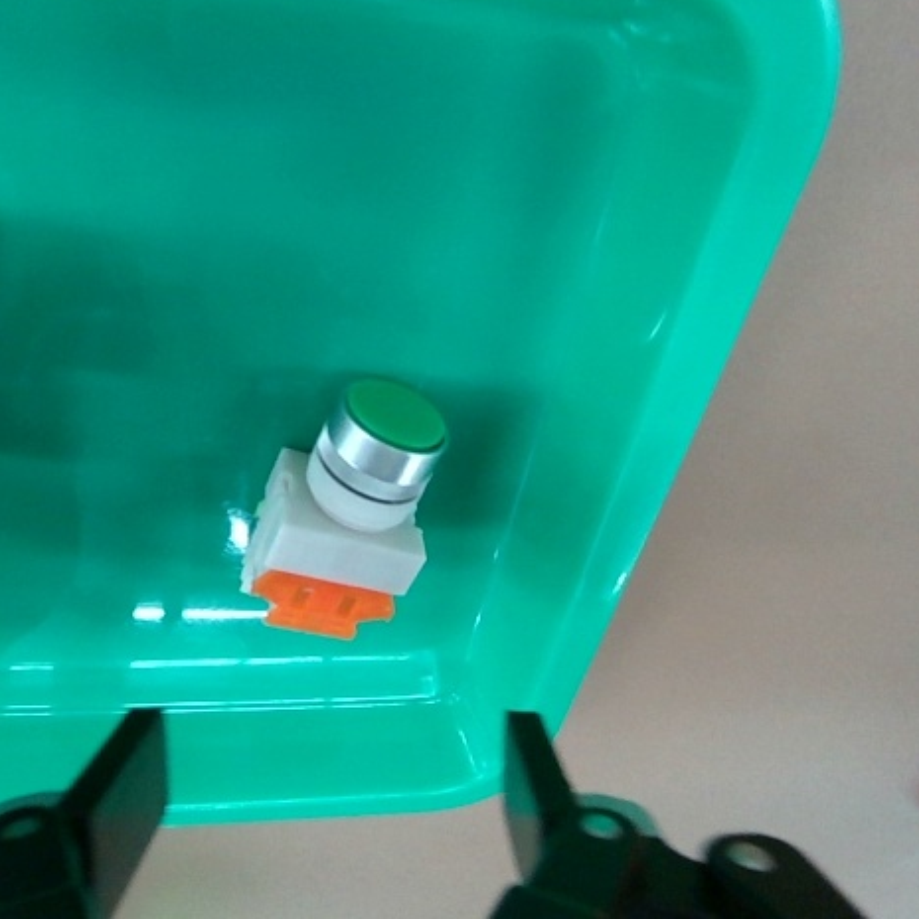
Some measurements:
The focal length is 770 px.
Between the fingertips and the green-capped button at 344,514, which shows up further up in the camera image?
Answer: the green-capped button at 344,514
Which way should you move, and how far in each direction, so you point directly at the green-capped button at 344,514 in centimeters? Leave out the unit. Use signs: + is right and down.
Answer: (+0.1, -4.7)
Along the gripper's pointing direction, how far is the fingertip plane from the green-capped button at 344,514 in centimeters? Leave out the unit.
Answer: 1.8
